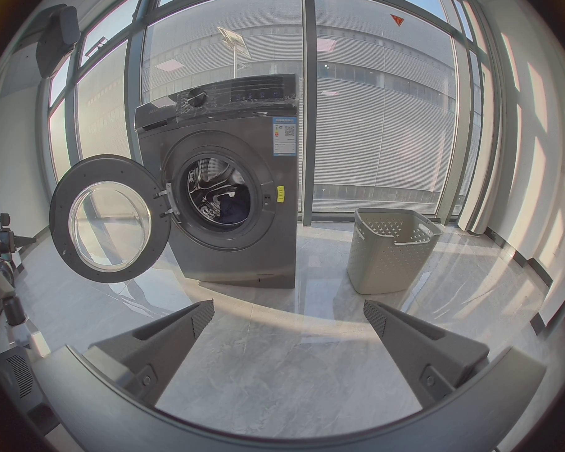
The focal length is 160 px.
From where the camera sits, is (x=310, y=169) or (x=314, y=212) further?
(x=314, y=212)

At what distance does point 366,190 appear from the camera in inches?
48.66

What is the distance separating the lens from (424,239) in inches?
24.55

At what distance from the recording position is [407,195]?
123.3cm

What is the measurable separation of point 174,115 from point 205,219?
41.3cm

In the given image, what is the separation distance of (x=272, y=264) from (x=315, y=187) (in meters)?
0.801

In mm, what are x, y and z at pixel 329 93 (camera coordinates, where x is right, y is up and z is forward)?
(309, 883, 857)

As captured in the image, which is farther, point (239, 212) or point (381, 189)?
point (381, 189)

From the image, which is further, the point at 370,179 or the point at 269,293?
the point at 370,179

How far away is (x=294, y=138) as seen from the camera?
0.420 metres

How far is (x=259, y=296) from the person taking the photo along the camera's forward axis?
0.724 m

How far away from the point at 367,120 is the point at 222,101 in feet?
3.418

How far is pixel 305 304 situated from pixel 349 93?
1307 millimetres

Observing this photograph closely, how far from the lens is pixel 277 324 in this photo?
596 millimetres

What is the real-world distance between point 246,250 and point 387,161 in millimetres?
1239

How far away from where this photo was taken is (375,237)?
1.753ft

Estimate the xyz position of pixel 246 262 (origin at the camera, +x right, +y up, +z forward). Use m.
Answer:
(-0.153, -0.156, 0.670)

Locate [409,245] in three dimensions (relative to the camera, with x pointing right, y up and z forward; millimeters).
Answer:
(493, -79, 522)

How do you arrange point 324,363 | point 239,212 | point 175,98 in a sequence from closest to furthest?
point 175,98, point 324,363, point 239,212

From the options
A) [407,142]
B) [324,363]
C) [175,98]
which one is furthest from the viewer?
[407,142]

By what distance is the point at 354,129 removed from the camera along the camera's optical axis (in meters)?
0.976

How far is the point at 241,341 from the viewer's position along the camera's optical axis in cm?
52.9

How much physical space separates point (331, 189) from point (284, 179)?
0.869m
